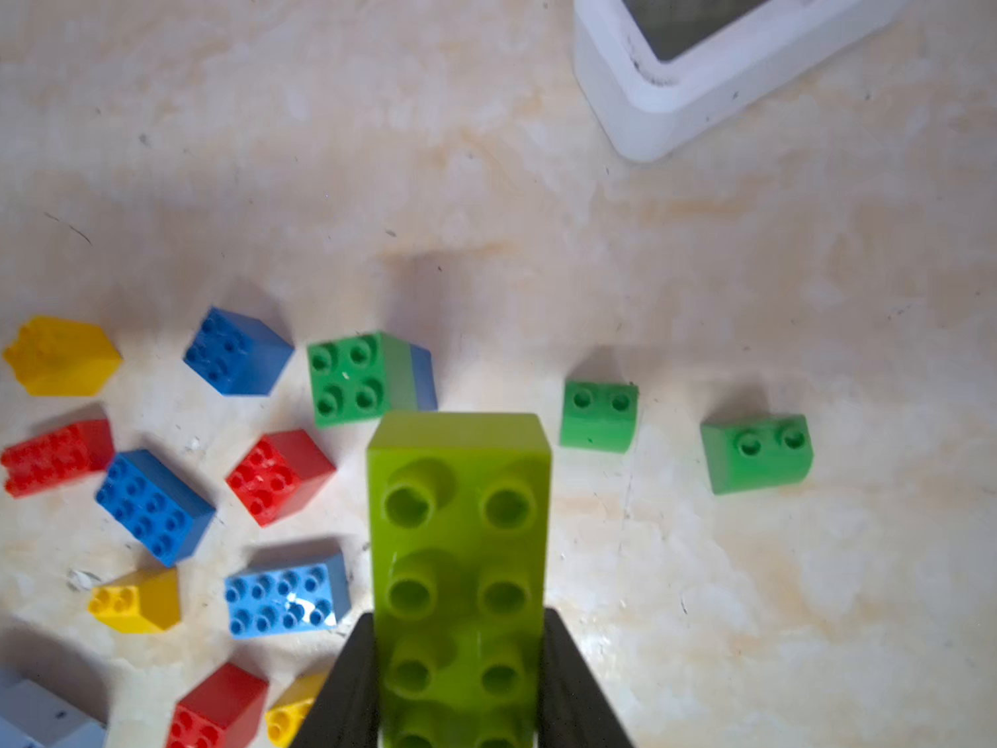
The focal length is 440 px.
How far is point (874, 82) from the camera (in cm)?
20.2
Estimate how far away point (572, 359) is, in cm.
22.8
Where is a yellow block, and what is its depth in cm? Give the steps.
Position in the image: (62, 357)
Edge pixels: (62, 320), (62, 395)
Apparent span = 395 - 320 = 75 px
Physical span ≈ 4.2 cm
Distance from the camera = focal length × physical span / apparent span = 440 × 4.2 / 75 = 24.6 cm
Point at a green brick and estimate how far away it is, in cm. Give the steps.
Position in the image: (759, 453)
Edge pixels: (754, 419), (763, 487)
Apparent span = √((763 - 754)² + (487 - 419)²) = 69 px
Physical span ≈ 2.8 cm
Distance from the camera = focal length × physical span / apparent span = 440 × 2.8 / 69 = 17.9 cm
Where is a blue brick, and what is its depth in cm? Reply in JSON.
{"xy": [238, 354], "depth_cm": 22.5}
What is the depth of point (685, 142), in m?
0.219
